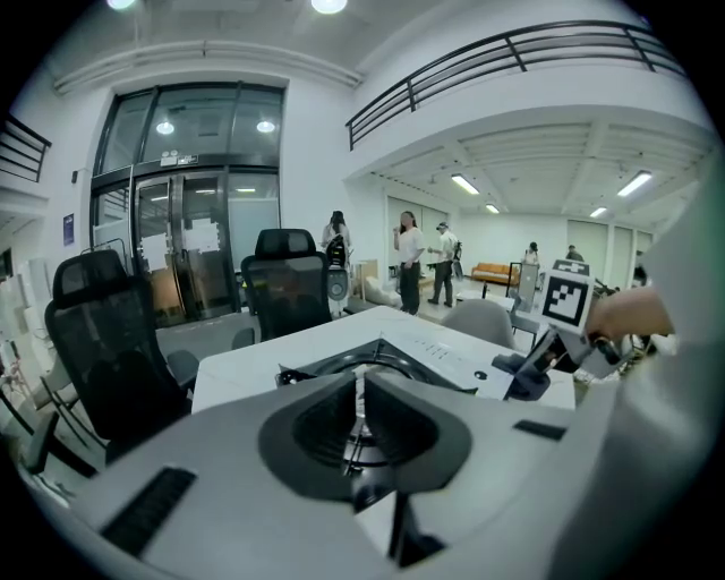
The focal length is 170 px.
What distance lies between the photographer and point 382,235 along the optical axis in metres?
3.86

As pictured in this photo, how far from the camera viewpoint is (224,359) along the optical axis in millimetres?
371

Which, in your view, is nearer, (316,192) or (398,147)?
(398,147)

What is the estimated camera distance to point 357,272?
3.24 metres

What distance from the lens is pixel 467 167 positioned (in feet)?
7.72

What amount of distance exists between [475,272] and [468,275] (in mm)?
312

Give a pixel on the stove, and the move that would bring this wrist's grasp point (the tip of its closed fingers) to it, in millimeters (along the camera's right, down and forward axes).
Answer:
(443, 358), offset (136, 64, 155)

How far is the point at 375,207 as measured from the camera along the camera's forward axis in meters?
3.59

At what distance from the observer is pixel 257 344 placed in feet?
1.49

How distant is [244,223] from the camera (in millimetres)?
2446

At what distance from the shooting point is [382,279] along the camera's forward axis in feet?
13.47

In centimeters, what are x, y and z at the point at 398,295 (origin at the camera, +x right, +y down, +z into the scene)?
(79.4, 10.0, 348.0)

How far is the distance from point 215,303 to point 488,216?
7.75 metres

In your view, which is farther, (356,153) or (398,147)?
(356,153)

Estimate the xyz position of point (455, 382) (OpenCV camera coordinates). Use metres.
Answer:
(0.139, 0.133, 0.211)

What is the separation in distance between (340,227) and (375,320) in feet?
5.84

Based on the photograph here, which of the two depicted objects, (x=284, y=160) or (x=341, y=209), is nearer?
(x=284, y=160)

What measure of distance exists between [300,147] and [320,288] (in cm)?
293.0
